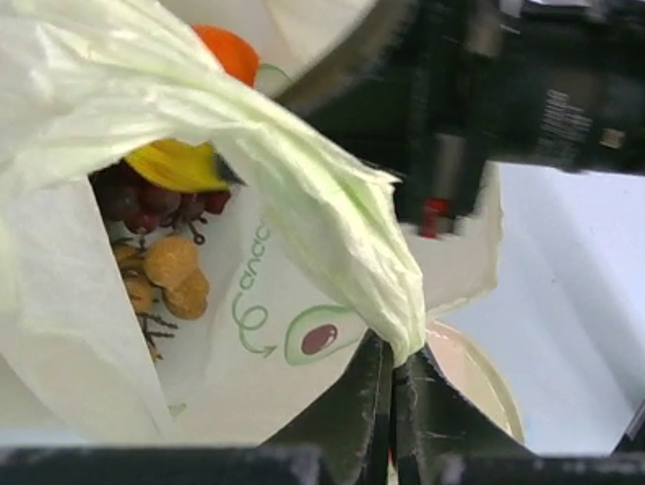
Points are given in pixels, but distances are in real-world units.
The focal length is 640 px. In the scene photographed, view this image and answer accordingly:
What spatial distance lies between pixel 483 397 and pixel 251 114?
0.43 m

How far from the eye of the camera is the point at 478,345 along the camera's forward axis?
521 millimetres

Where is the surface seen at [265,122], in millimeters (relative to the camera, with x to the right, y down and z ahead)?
(-11, -23, 121)

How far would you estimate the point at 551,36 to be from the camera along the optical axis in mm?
193

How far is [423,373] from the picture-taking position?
0.355 ft

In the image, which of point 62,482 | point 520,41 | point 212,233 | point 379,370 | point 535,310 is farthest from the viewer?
point 535,310

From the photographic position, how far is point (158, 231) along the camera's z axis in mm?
400

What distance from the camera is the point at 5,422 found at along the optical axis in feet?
1.11

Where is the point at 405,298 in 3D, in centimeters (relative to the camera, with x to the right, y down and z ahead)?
(1.6, 1.1, 12.2)

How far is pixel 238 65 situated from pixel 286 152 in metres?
0.31

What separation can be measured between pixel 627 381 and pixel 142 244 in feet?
1.63

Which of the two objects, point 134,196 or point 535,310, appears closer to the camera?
point 134,196

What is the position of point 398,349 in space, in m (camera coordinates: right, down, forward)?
(0.015, 0.020, 0.122)

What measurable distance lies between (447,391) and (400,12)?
134 millimetres

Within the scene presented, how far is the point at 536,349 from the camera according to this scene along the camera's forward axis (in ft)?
1.83

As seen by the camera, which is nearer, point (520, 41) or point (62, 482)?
point (62, 482)

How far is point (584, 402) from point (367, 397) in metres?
0.54

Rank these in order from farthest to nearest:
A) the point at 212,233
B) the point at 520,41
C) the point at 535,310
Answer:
the point at 535,310 > the point at 212,233 > the point at 520,41

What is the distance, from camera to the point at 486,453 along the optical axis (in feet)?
0.24

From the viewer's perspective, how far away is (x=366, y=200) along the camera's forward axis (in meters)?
0.12

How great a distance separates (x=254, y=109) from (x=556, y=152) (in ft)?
0.42

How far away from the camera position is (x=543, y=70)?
0.633 feet

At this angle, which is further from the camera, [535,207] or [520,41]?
[535,207]
